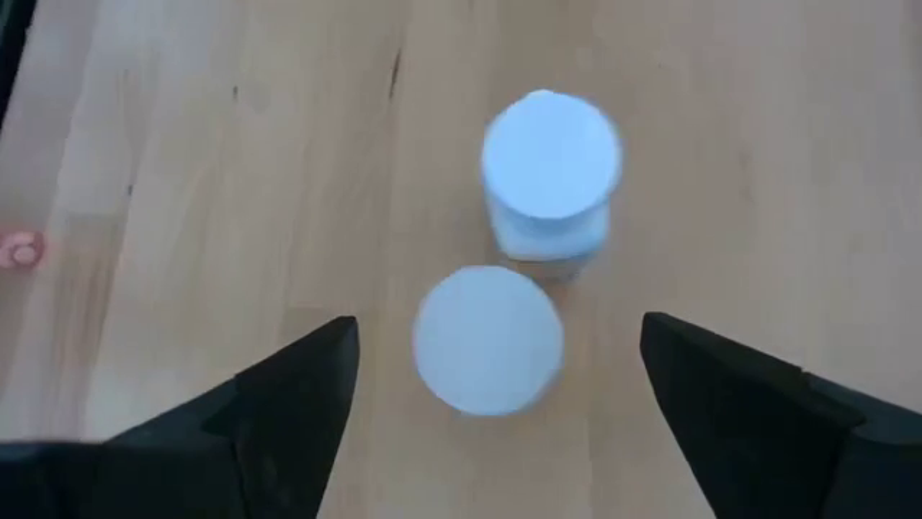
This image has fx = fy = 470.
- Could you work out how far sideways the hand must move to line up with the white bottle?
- Measured left/right from the fingertips, the white bottle sits 15 mm right.
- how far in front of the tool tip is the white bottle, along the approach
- Along the gripper's pointing direction, the white bottle lies ahead of the fingertips by 39 mm.
